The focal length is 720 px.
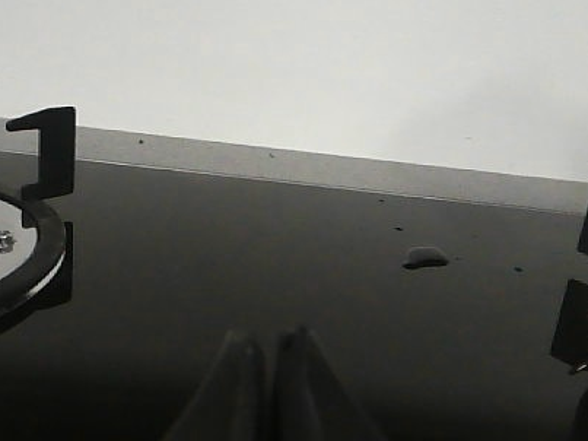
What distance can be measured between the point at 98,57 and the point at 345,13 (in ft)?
0.630

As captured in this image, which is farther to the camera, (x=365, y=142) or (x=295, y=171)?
(x=365, y=142)

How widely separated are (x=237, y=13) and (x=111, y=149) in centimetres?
13.9

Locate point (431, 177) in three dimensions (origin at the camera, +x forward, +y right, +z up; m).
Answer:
(0.555, 0.105, 0.033)

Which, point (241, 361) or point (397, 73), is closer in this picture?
point (241, 361)

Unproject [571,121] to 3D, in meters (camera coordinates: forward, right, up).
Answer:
(0.570, 0.217, 0.078)

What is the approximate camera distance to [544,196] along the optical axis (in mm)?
547

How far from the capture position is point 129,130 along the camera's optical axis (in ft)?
1.871

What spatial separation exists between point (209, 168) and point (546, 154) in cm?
27.2

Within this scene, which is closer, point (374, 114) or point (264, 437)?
point (264, 437)

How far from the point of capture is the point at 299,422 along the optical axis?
87 millimetres

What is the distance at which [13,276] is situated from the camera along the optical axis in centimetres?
32.1

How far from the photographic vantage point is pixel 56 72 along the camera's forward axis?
1.804 ft

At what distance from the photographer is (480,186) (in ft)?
1.809

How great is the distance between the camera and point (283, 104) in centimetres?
56.3

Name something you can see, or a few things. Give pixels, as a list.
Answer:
- glass (425, 256)

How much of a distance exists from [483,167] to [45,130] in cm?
35.2

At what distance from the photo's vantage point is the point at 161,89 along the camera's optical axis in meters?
0.556
